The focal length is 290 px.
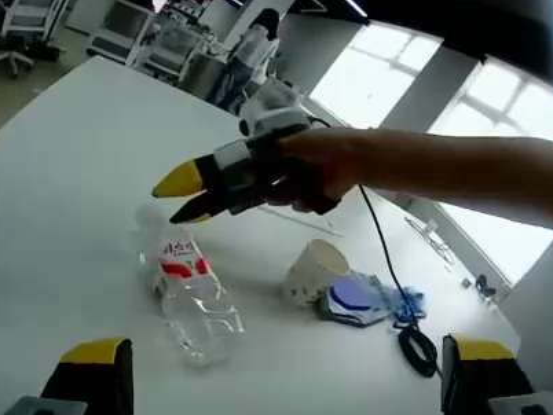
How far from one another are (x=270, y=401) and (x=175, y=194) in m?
0.218

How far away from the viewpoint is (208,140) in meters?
0.681

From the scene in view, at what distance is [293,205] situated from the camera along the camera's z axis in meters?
0.336

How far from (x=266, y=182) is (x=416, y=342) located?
1.423 ft

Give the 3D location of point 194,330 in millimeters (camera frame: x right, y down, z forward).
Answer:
(-71, 104, 224)

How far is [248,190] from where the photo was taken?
0.297 meters

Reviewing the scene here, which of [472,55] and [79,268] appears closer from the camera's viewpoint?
[79,268]

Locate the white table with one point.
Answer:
(18, 245)

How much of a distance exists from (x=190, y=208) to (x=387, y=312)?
0.399 meters

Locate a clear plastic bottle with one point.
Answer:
(191, 296)

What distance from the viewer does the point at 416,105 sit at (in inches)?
113.79

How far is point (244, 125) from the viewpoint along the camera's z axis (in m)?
0.344

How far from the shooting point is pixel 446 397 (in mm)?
73

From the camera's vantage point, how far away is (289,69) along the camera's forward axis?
202.17 inches

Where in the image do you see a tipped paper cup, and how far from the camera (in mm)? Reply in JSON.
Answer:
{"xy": [314, 271], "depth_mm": 350}

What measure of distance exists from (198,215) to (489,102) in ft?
10.318

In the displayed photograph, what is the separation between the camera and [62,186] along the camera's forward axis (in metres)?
0.279

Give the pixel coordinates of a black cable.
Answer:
[417, 348]

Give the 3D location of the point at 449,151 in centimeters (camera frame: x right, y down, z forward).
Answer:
(17.0, -5.6, 24.7)

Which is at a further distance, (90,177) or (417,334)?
(417,334)

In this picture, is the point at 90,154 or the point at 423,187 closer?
the point at 423,187
